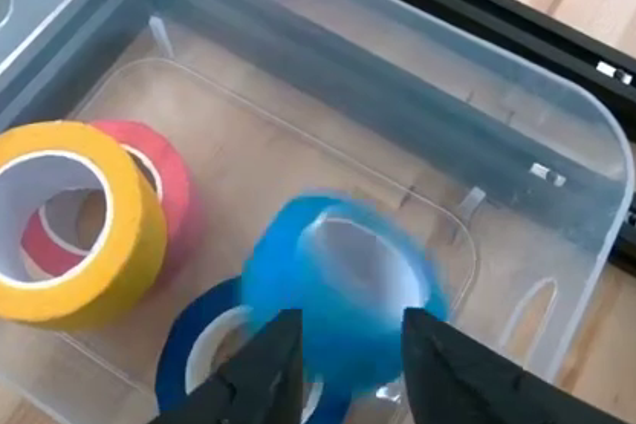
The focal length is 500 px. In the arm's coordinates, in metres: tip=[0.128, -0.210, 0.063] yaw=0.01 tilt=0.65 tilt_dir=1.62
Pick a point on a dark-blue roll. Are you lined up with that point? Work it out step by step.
Dark-blue roll: at (188, 355)
Going straight down, the gripper lands at: (353, 338)
Error right in the picture: about -0.052 m
Error up in the picture: about -0.003 m
Picture right, in the arm's axes = (cos(yaw), sin(yaw)) = (cos(0.01), sin(0.01)) = (1.000, 0.010)
Picture up, in the arm's axes = (-sin(yaw), cos(yaw)) = (-0.010, 1.000)
Move = error right * picture right + error up * picture up = -0.052 * (1.000, 0.010) + (-0.003) * (-0.010, 1.000) = (-0.052, -0.004) m
New position = tip + move = (0.128, -0.210) + (-0.052, -0.004) = (0.076, -0.214) m
Distance to move = sqrt((-0.052)^2 + (-0.004)^2) = 0.052 m
Lined up (within 0.02 m)? 0.052 >= 0.02, so no
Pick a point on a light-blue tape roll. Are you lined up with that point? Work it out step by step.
Light-blue tape roll: at (334, 279)
Going straight down, the gripper lands at: (353, 338)
Error right in the picture: about -0.005 m
Error up in the picture: about 0.016 m
Picture right, in the arm's axes = (cos(yaw), sin(yaw)) = (cos(0.01), sin(0.01)) = (1.000, 0.010)
Picture up, in the arm's axes = (-sin(yaw), cos(yaw)) = (-0.010, 1.000)
Move = error right * picture right + error up * picture up = -0.005 * (1.000, 0.010) + 0.016 * (-0.010, 1.000) = (-0.005, 0.016) m
New position = tip + move = (0.128, -0.210) + (-0.005, 0.016) = (0.123, -0.194) m
Distance to move = sqrt((-0.005)^2 + 0.016^2) = 0.017 m
Lined up (within 0.02 m)? 0.017 < 0.02, so yes
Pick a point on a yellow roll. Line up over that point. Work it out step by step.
Yellow roll: at (43, 218)
Going straight down, the gripper lands at: (353, 338)
Error right in the picture: about -0.100 m
Error up in the picture: about 0.040 m
Picture right, in the arm's axes = (cos(yaw), sin(yaw)) = (cos(0.01), sin(0.01)) = (1.000, 0.010)
Picture up, in the arm's axes = (-sin(yaw), cos(yaw)) = (-0.010, 1.000)
Move = error right * picture right + error up * picture up = -0.100 * (1.000, 0.010) + 0.040 * (-0.010, 1.000) = (-0.100, 0.039) m
New position = tip + move = (0.128, -0.210) + (-0.100, 0.039) = (0.028, -0.171) m
Distance to move = sqrt((-0.100)^2 + 0.039^2) = 0.107 m
Lined up before the move (within 0.02 m)? 0.107 >= 0.02, so no
